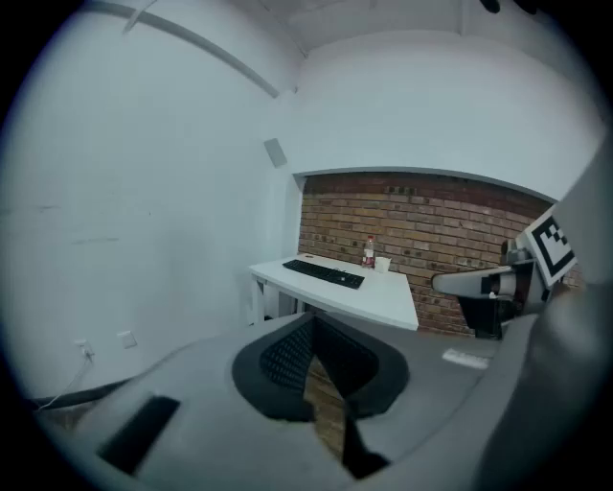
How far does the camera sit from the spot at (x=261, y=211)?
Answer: That's 1.094 metres.
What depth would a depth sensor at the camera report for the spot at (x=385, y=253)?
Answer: The spot at (x=385, y=253) sits about 0.932 metres away.
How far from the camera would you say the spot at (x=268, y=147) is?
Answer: I'd say 0.988 metres.
